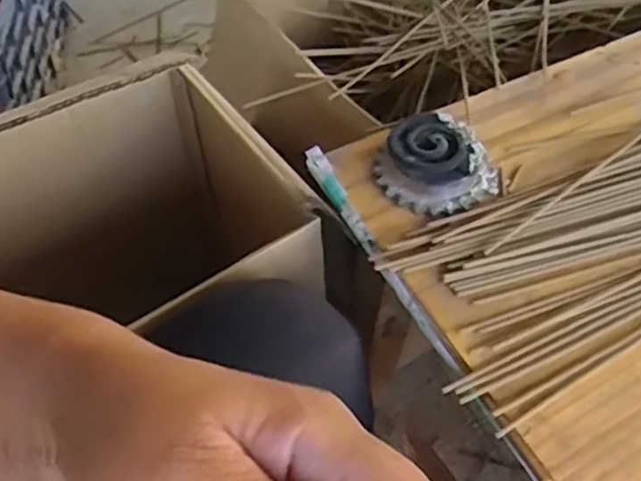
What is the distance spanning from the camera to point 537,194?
509 millimetres

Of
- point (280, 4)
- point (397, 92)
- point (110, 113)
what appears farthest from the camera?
point (280, 4)

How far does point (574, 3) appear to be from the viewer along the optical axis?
774mm

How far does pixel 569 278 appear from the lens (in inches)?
18.52

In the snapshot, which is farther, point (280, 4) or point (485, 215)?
point (280, 4)

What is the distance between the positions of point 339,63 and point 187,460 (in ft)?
2.025

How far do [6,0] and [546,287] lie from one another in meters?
0.855

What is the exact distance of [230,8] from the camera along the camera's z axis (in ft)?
2.428

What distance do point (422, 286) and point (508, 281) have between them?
2.30 inches

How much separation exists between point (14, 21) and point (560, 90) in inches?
30.95

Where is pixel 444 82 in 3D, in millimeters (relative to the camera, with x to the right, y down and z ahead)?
(131, -167, 739)

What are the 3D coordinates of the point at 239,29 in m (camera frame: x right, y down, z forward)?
(-0.087, -0.225, 0.744)

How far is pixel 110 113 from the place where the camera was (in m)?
0.673

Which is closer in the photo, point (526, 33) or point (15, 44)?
point (526, 33)

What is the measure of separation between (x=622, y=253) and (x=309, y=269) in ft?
0.763

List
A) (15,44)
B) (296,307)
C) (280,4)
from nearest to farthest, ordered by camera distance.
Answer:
1. (296,307)
2. (280,4)
3. (15,44)

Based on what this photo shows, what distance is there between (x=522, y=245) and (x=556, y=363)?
0.088 meters

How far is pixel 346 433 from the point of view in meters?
0.159

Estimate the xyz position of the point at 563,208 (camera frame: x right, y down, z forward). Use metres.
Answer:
(0.174, -0.023, 0.500)

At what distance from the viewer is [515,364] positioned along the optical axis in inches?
17.04

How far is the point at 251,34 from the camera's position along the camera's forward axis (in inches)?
28.95

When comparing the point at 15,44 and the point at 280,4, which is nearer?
the point at 280,4

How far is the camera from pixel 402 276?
472 millimetres
